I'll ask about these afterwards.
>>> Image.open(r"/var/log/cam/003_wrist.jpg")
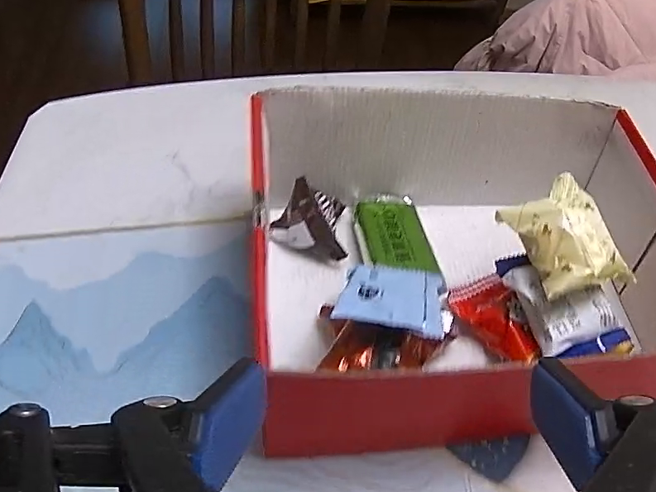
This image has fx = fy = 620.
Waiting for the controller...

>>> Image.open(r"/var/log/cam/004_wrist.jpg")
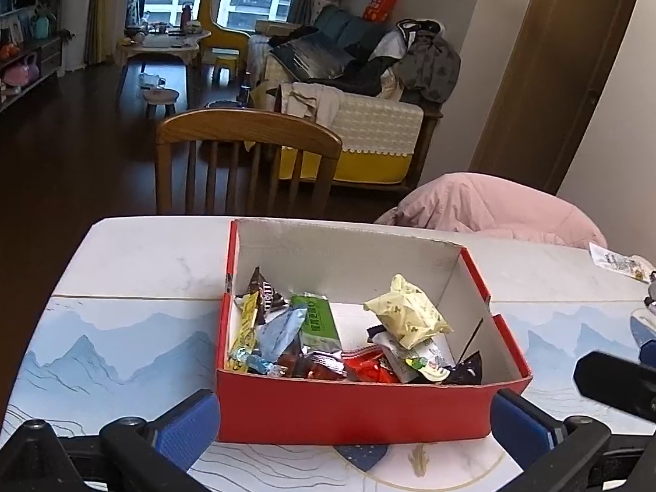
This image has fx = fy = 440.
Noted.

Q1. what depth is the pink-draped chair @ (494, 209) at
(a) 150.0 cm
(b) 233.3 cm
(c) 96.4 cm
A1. (c)

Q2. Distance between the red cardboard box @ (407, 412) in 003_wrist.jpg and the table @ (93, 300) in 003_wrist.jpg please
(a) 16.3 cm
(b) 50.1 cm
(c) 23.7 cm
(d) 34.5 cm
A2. (c)

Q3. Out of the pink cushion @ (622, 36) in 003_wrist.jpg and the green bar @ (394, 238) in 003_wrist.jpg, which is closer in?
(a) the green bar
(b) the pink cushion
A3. (a)

